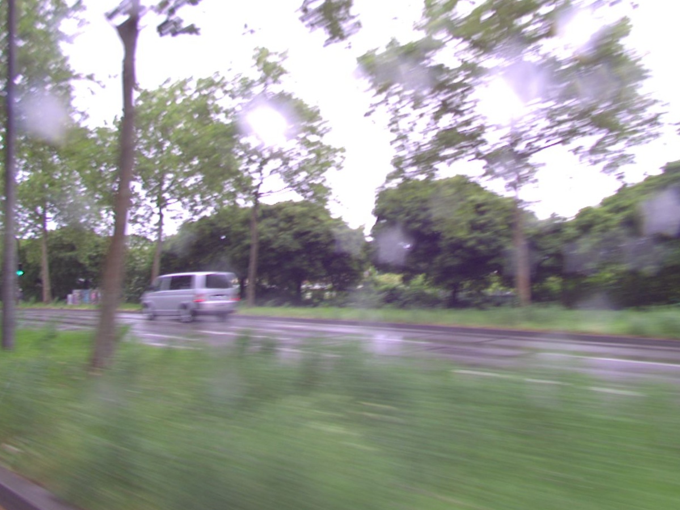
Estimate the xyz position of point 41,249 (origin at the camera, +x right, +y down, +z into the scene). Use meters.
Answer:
(-23.16, -0.34, 45.47)

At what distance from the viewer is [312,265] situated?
34.0 meters

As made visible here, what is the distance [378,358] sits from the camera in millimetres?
28698

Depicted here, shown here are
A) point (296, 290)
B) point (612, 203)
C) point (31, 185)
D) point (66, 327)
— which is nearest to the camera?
point (66, 327)

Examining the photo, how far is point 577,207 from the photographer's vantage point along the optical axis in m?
24.6

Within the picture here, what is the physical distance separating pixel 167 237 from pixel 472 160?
24.8 metres

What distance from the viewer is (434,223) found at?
2209cm

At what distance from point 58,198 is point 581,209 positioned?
33.5m

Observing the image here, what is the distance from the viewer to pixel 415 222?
26.5 meters

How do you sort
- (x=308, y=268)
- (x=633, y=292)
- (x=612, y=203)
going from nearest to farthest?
(x=612, y=203) < (x=633, y=292) < (x=308, y=268)

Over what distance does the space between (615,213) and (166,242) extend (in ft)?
91.1

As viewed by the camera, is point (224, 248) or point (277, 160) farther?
point (224, 248)

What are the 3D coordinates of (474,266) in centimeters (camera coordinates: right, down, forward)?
(633, 56, 2619)

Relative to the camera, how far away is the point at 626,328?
43.8 ft

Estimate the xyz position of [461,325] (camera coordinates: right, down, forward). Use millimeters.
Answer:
(3653, 2034, 16641)

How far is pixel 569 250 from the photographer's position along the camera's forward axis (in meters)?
24.8

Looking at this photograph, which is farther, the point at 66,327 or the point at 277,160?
the point at 277,160

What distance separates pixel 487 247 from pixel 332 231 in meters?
11.2

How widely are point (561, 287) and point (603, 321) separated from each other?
53.1 ft

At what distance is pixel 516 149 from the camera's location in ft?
62.7

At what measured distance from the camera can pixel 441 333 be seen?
17.7 meters

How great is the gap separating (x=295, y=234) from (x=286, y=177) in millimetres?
10997
